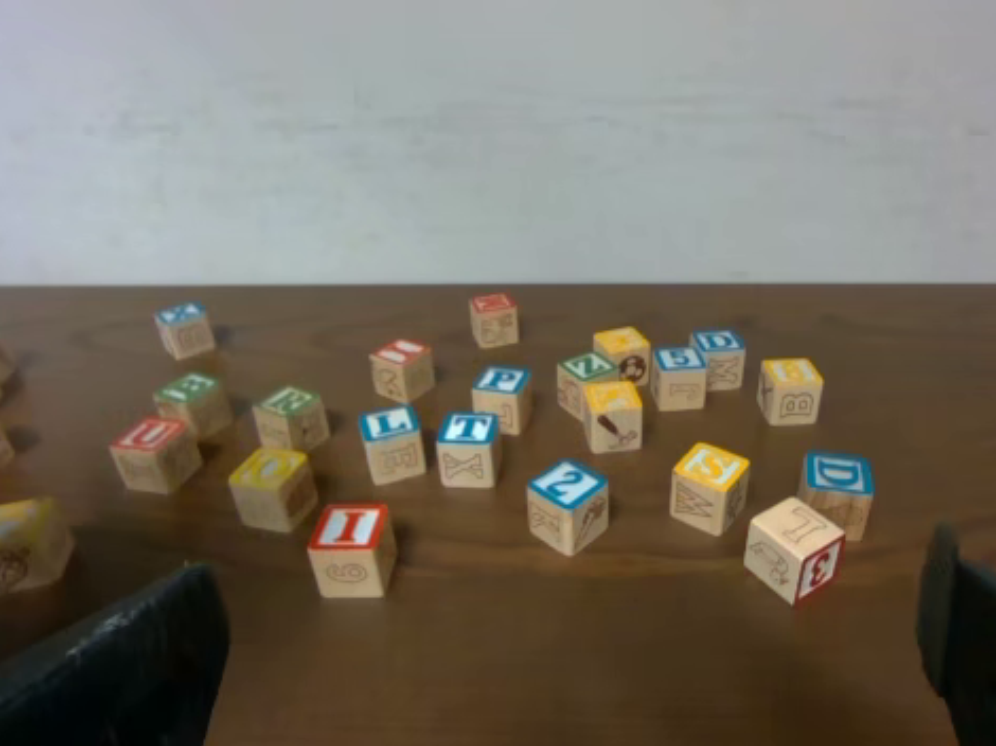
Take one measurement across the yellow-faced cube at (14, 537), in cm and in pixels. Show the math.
Physical span ≈ 3.9 cm
Edges: (8, 506), (24, 587)
Apparent span = sqrt((24 - 8)^2 + (587 - 506)^2) = 83 px
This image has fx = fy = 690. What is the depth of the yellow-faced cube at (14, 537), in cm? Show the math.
Distance from the camera = focal length * physical span / apparent span = 690 * 3.9 / 83 = 32.4 cm
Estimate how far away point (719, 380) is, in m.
0.460
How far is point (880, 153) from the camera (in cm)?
56.3
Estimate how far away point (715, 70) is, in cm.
53.5
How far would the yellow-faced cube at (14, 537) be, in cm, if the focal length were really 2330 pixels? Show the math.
Distance from the camera = focal length * physical span / apparent span = 2330 * 3.9 / 83 = 109.5 cm
